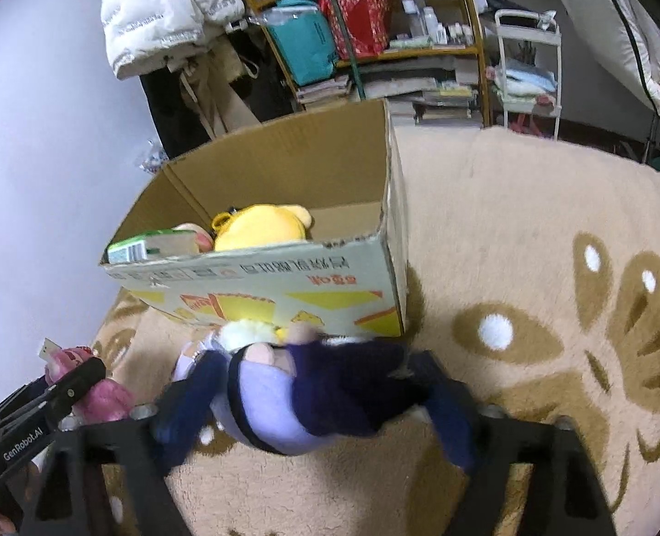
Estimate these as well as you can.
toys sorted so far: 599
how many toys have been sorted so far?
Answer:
599 toys have been sorted so far.
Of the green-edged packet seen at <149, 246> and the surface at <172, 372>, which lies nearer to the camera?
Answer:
The green-edged packet seen at <149, 246> sits closer.
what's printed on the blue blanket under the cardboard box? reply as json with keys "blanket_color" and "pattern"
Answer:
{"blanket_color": "beige, not blue", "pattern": "brown shapes with white spots"}
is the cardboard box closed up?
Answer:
no, it's open
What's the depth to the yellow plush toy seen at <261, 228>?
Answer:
Approximately 241 mm.
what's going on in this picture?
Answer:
a dark gripper is at some soft plush toys in front of an open cardboard box on a beige patterned blanket, with cluttered shelves behind.
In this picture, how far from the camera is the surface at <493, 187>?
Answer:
Somewhere near 255 mm.
